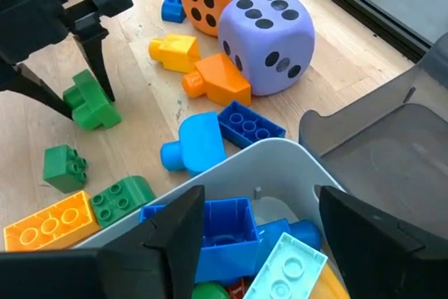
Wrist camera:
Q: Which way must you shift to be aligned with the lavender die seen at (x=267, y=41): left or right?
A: right
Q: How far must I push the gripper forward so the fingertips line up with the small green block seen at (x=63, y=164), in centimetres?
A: 11.7
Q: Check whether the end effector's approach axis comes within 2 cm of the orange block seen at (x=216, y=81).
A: no
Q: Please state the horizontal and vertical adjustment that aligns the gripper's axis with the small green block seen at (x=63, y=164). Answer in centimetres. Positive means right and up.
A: -16.3, -3.7
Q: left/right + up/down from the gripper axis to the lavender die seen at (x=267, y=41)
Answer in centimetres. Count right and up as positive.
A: 1.6, 6.3
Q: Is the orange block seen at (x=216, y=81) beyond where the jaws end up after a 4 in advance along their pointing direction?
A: yes
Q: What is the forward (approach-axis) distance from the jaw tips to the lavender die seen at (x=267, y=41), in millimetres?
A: 168
